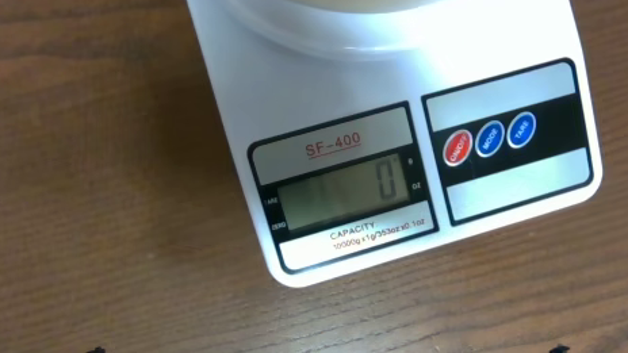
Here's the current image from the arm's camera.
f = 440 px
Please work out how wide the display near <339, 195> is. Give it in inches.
0.8 in
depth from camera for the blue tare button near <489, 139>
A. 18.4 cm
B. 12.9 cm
A. 18.4 cm
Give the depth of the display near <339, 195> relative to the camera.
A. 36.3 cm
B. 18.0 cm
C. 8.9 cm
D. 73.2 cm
B. 18.0 cm
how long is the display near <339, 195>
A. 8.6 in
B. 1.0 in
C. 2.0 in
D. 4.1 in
C. 2.0 in
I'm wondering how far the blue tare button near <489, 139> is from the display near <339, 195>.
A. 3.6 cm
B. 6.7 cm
B. 6.7 cm
